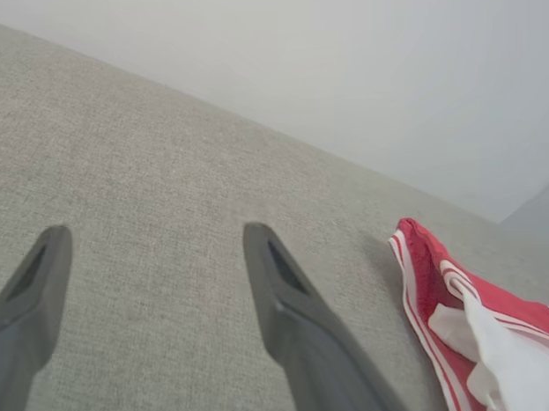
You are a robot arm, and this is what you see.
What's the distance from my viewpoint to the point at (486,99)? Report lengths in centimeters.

71.9

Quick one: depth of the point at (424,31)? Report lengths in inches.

24.8

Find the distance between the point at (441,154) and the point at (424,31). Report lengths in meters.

0.219

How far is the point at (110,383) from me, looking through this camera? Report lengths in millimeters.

176

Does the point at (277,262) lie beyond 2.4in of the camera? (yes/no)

Yes

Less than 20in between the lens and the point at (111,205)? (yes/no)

Yes

